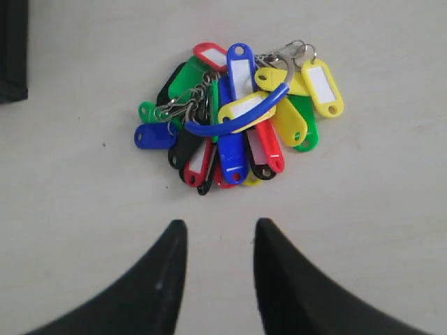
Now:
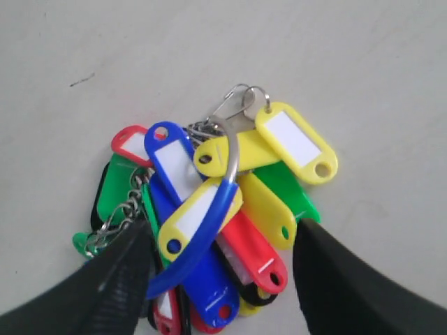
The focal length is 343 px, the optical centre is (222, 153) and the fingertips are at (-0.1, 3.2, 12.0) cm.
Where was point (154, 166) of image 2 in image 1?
[227, 70]
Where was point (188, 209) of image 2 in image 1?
[240, 103]
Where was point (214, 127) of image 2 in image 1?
[275, 60]
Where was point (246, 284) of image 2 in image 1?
[256, 164]
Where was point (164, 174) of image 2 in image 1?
[232, 77]
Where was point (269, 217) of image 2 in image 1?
[289, 125]
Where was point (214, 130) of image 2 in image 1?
[271, 63]
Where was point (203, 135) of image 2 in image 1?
[263, 63]
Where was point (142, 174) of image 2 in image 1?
[211, 75]
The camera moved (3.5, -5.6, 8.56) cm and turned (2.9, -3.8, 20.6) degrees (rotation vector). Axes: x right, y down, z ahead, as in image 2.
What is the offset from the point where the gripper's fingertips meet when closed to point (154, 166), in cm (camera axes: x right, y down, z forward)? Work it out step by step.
Same point in image 1: (227, 70)
Lens distortion: small
Corrected for the turn = (227, 70) rotated by (-2.9, 3.8, -20.6) degrees = (223, 87)
Disparity in y = 87 − 166 = -79 px
Pixels from centre = 87 − 153 = -66 px
Depth = (focal length × move down − pixels from centre × move ahead) ÷ disparity = (343 × (-5.6) − (-66) × 8.56) ÷ (-79) = (-1920.8 − (-564.96)) ÷ (-79) = -1355.84 ÷ (-79) = 17.2 cm
Right of the camera = (x − centre x) × depth ÷ focal length = (154 − 222) × 17.2 ÷ 343 = -3.4 cm
Down from the camera = (y − centre y) × depth ÷ focal length = (166 − 153) × 17.2 ÷ 343 = 0.7 cm
From the fingertips = (right, down, depth) − fingertips = (-3.4, 0.7, 17.2) − (-0.1, 3.2, 12.0) = (-3.3, -2.5, 5.2) cm
Between the fingers? no
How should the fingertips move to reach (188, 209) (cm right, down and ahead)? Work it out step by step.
Same point in image 1: (240, 103)
Lens distortion: small
Corrected for the turn = (240, 103) rotated by (-2.9, 3.8, -20.6) degrees = (247, 113)
Disparity in y = 113 − 209 = -96 px
Pixels from centre = 113 − 153 = -40 px
Depth = (focal length × move down − pixels from centre × move ahead) ÷ disparity = (343 × (-5.6) − (-40) × 8.56) ÷ (-96) = (-1920.8 − (-342.4)) ÷ (-96) = -1578.4 ÷ (-96) = 16.4 cm
Right of the camera = (x − centre x) × depth ÷ focal length = (188 − 222) × 16.4 ÷ 343 = -1.6 cm
Down from the camera = (y − centre y) × depth ÷ focal length = (209 − 153) × 16.4 ÷ 343 = 2.7 cm
From the fingertips = (right, down, depth) − fingertips = (-1.6, 2.7, 16.4) − (-0.1, 3.2, 12.0) = (-1.5, -0.5, 4.4) cm
Between the fingers? no
